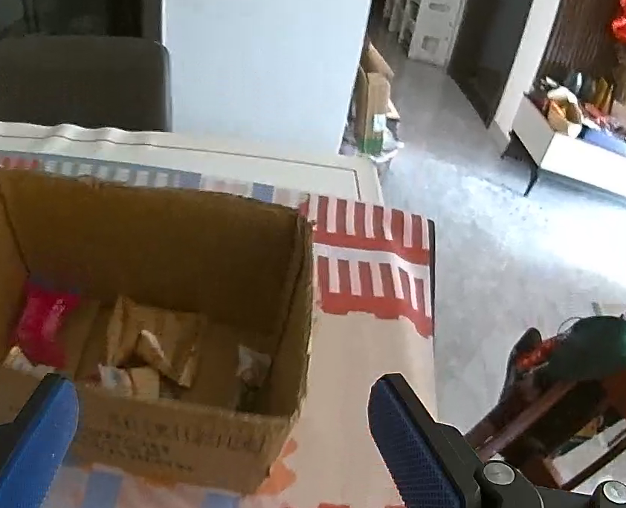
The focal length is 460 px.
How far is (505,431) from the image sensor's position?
1.391ft

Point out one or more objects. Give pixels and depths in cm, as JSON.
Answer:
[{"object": "cardboard box", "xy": [187, 435], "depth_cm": 21.2}]

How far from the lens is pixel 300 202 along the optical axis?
538 millimetres

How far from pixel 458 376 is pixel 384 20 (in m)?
3.489

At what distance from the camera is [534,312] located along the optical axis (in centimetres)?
161.0

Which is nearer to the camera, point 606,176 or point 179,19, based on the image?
point 179,19

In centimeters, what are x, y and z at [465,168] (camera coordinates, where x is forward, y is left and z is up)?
(221.4, -78.2, 42.0)

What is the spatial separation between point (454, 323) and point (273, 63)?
1.019m

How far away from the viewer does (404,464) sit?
0.095 m

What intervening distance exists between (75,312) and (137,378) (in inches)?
3.36

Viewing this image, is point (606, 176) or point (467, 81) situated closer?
point (606, 176)

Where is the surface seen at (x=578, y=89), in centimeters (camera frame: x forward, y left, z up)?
(198.4, -142.0, 82.1)

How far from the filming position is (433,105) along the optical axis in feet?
8.956

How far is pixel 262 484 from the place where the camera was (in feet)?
0.916

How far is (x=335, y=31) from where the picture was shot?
124.4cm

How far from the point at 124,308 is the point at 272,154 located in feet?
1.109

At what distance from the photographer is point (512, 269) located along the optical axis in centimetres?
174.0

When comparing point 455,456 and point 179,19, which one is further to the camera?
point 179,19
